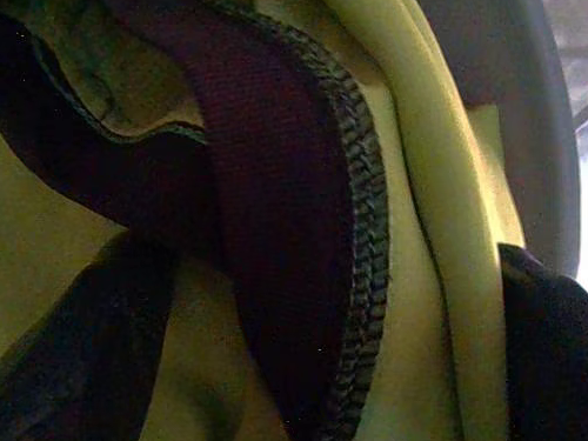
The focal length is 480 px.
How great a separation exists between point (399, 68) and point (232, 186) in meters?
0.03

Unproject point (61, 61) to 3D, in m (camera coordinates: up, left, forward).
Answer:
(0.031, 0.045, 0.091)

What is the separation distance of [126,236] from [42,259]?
0.02 m

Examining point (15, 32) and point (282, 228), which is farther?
point (15, 32)

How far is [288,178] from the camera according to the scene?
0.07 metres

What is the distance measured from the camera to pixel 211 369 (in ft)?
0.27

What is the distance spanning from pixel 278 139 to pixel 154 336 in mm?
40

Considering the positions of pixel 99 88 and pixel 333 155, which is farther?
pixel 99 88

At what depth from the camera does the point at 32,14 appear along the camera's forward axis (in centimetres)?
8.8

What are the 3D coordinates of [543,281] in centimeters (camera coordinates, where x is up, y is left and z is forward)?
(-1.0, -3.9, 7.3)

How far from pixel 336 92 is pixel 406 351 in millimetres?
39

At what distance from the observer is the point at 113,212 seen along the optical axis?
0.262 feet

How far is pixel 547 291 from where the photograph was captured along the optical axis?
72 millimetres

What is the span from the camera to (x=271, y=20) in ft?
0.25

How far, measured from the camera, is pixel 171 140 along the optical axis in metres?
0.08

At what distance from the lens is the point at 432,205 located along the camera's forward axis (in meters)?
0.07

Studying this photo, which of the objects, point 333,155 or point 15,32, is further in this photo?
point 15,32

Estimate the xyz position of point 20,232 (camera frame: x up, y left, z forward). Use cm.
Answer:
(-0.2, 5.1, 8.6)

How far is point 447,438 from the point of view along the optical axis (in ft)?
0.23

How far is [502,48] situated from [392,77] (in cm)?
14.8

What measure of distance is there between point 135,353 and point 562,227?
0.17 m
